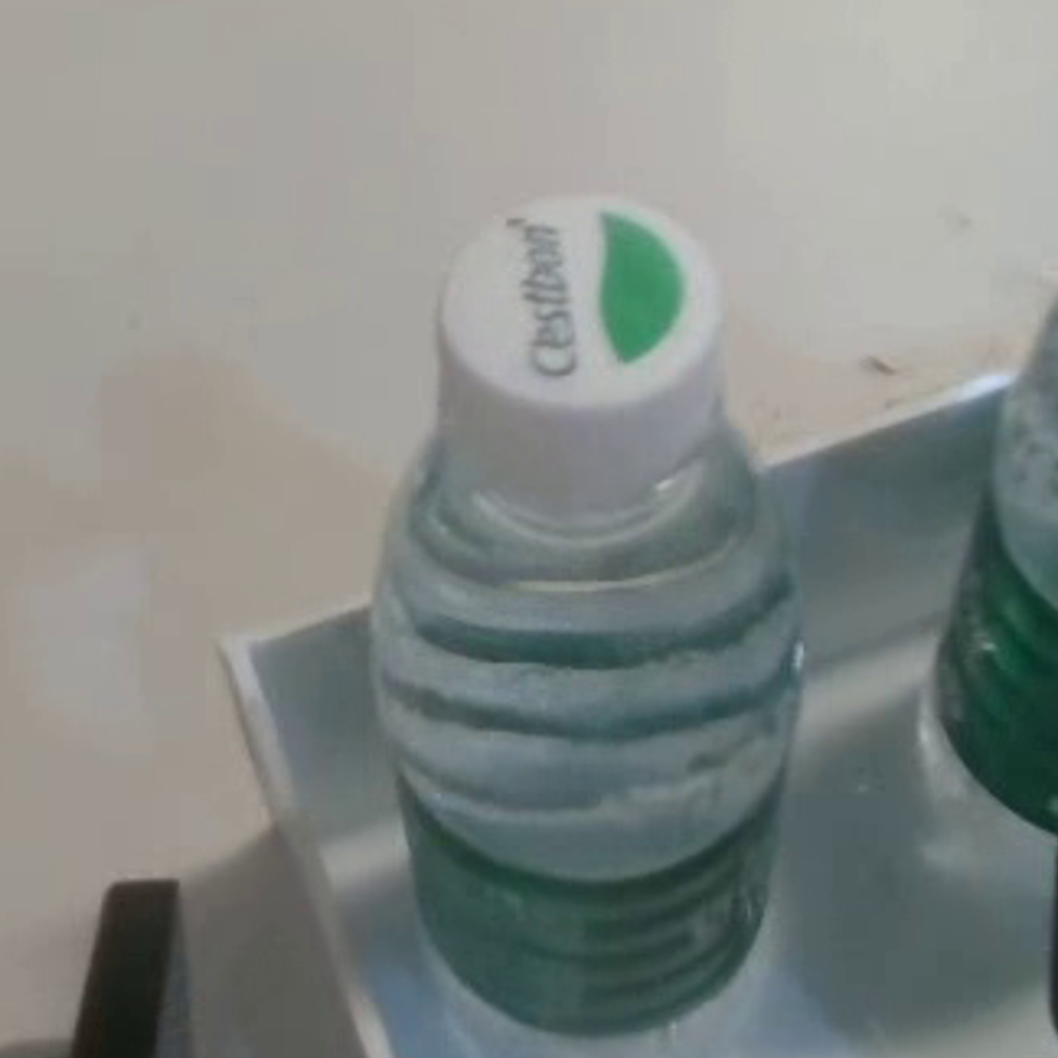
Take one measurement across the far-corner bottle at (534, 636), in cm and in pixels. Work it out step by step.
Actual size ≈ 5.9 cm
Edge pixels: (370, 636), (801, 636)
Apparent size = 801 − 370 = 431 px
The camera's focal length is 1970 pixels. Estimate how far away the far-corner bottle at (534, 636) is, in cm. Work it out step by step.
Depth = focal length × actual size ÷ apparent size = 1970 × 5.9 ÷ 431 = 27.0 cm
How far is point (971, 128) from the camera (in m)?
0.473
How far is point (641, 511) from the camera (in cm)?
23.9
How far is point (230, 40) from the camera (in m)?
0.523
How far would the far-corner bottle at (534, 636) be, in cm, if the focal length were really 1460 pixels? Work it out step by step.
Depth = focal length × actual size ÷ apparent size = 1460 × 5.9 ÷ 431 = 20.0 cm
